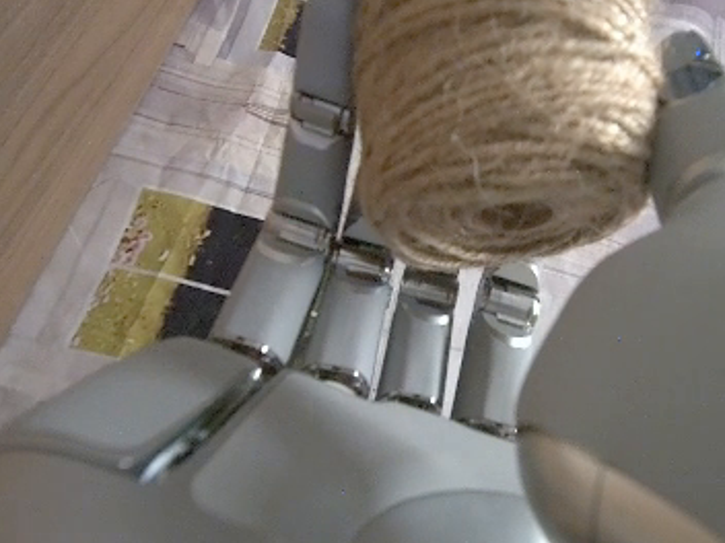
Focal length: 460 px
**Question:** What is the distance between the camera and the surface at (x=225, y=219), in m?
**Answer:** Approx. 0.478 metres.

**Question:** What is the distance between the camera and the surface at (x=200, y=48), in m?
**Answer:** Approx. 0.564 metres.

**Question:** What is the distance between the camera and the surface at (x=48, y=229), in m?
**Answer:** Approx. 0.456 metres.

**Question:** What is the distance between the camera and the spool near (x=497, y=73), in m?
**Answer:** Approx. 0.075 metres.

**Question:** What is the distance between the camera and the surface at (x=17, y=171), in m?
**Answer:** Approx. 0.415 metres.

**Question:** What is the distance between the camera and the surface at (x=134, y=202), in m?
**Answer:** Approx. 0.487 metres.

